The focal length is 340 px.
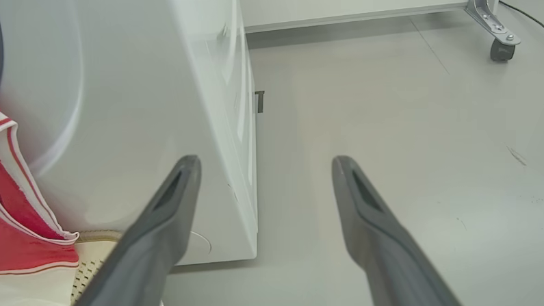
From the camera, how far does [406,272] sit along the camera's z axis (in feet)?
0.23

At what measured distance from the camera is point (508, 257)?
453mm

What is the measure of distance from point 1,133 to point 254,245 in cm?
29.7

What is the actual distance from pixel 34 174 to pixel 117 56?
16.4cm

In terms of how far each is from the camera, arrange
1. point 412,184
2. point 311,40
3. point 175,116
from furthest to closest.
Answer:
point 311,40
point 412,184
point 175,116

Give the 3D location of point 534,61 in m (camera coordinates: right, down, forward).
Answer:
(0.564, -0.196, 0.735)

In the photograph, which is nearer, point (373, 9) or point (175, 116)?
point (175, 116)

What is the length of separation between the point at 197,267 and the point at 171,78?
0.32 metres

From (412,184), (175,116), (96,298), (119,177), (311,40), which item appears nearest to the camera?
(96,298)

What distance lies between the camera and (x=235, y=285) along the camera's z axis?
45.1 cm

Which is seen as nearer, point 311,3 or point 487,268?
point 487,268

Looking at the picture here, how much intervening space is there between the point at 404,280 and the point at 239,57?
0.46 meters

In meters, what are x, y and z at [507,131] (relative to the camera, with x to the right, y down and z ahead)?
(0.411, -0.037, 0.606)

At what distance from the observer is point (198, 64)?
9.23 inches

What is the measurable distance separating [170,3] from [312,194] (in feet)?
1.32

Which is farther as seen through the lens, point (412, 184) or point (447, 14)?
point (447, 14)

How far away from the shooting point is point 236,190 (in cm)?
34.5

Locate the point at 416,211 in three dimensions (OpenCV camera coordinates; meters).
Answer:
(0.210, 0.086, 0.511)

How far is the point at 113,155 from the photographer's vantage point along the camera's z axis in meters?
0.29

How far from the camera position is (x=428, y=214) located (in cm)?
50.6

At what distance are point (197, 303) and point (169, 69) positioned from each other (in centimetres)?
33.0

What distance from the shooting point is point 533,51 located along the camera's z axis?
2.505 ft

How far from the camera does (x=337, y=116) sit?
2.182ft
